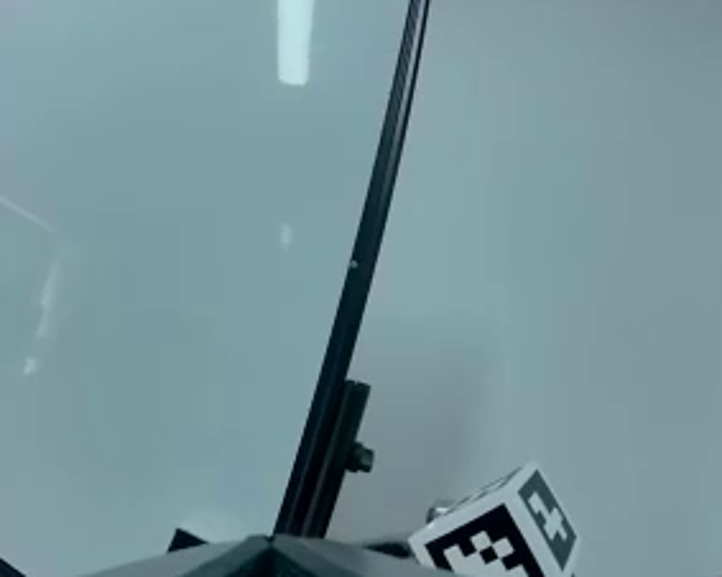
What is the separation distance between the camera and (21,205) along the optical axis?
337 millimetres

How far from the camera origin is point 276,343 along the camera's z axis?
311 millimetres

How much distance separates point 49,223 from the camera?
333 mm

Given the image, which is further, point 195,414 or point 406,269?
point 406,269

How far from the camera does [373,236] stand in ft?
1.08

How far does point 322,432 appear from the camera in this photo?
0.29 metres

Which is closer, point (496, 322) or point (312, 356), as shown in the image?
point (312, 356)

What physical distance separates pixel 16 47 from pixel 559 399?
117.4cm

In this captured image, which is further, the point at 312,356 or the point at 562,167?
the point at 562,167

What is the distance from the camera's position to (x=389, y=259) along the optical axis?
0.93 meters

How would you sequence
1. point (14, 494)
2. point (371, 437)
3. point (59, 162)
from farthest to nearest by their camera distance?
1. point (371, 437)
2. point (59, 162)
3. point (14, 494)

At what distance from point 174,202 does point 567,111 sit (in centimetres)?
100.5

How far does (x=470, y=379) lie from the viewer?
0.83 meters

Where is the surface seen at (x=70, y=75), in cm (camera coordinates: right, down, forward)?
(-34.6, -28.9, 37.5)

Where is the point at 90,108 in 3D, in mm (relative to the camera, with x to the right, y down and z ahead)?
(-299, -224, 363)

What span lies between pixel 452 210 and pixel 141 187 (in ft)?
2.41

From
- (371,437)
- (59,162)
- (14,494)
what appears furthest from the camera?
(371,437)

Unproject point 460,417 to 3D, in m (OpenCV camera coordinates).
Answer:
(0.220, 0.269, 0.810)

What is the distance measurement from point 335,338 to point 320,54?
0.29 m

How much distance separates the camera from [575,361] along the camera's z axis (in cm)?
80.4

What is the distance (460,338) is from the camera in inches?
33.60

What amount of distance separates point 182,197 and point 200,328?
12.9 cm
